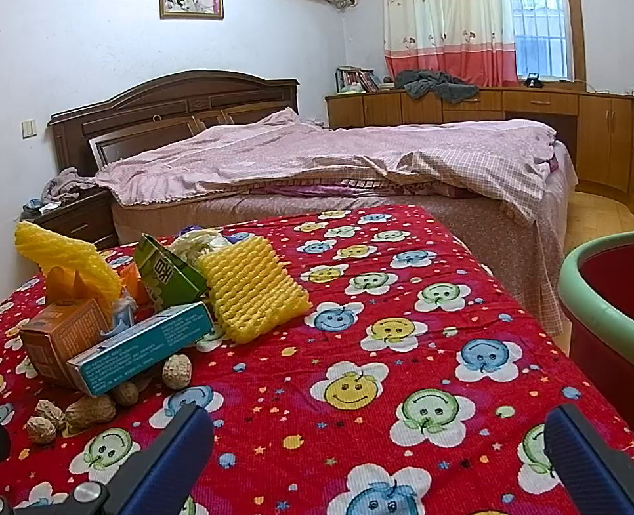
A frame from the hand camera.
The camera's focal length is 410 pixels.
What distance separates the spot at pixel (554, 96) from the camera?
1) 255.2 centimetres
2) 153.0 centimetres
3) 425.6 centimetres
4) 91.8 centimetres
1
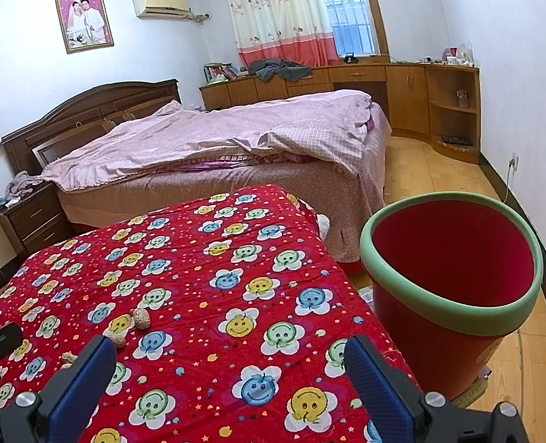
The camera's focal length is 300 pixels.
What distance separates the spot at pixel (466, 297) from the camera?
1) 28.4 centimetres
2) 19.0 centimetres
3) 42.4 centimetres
3
